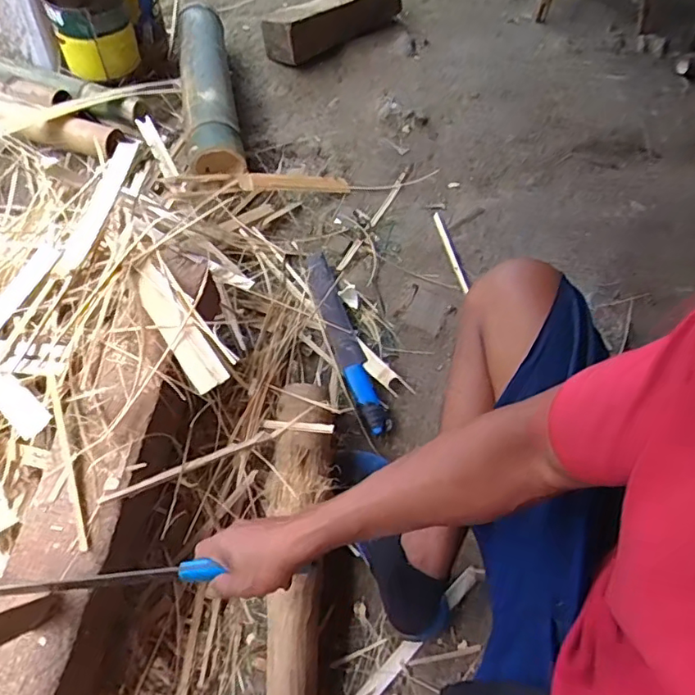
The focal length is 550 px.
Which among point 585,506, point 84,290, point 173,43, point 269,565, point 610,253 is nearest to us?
point 585,506

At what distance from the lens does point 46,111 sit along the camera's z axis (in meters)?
1.200

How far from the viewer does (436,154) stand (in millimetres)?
1342

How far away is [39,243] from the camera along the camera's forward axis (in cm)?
86.0

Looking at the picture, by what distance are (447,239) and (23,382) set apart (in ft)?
2.679

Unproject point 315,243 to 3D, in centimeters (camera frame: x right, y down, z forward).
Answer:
(-6.5, -21.0, 111.7)

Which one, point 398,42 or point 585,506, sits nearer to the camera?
point 585,506

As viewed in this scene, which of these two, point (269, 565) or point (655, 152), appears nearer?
point (269, 565)

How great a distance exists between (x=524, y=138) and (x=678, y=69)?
2.664 ft

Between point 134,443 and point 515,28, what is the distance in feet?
5.902

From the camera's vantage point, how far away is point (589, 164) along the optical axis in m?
1.375

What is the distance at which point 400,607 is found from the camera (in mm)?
715

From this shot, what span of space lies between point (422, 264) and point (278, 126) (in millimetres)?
556

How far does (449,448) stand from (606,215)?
101.4 cm

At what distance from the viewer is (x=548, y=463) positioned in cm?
44.0

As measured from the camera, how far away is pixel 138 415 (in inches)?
27.02

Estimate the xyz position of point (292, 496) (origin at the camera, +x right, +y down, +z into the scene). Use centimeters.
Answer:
(-7.2, 19.8, 73.5)

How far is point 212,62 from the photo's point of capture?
1289mm

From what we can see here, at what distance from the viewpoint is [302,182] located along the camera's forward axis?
3.859ft

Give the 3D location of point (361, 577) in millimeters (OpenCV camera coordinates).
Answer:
(19, 323, 777)

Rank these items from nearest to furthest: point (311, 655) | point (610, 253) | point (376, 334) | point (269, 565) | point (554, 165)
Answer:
point (269, 565)
point (311, 655)
point (376, 334)
point (610, 253)
point (554, 165)

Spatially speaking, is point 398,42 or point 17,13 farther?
point 398,42

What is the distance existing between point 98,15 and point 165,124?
264mm
